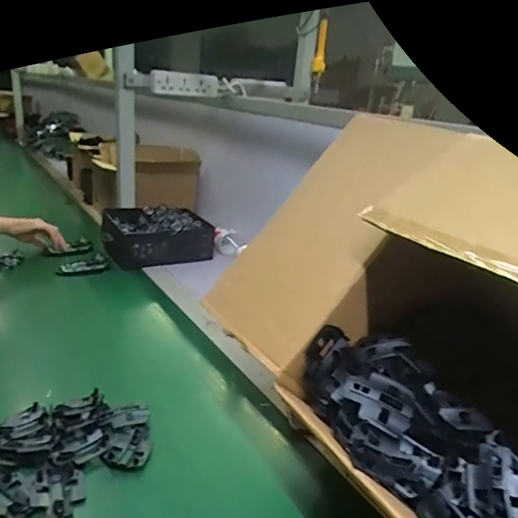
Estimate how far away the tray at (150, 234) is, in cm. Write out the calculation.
Opposite edges: (101, 239), (214, 235)
Real size across the line of sight ≈ 28.4 cm
Apparent size = √((214 - 101)² + (239 - 235)²) = 113 px
Focal length ≈ 460 px
Distance from the camera = focal length × real size / apparent size = 460 × 28.4 / 113 = 115.6 cm
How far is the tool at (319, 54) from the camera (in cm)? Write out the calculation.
Opposite edges: (321, 18), (317, 94)
Real size across the line of sight ≈ 21.6 cm
Apparent size = √((321 - 317)² + (94 - 18)²) = 76 px
Distance from the camera = focal length × real size / apparent size = 460 × 21.6 / 76 = 130.7 cm
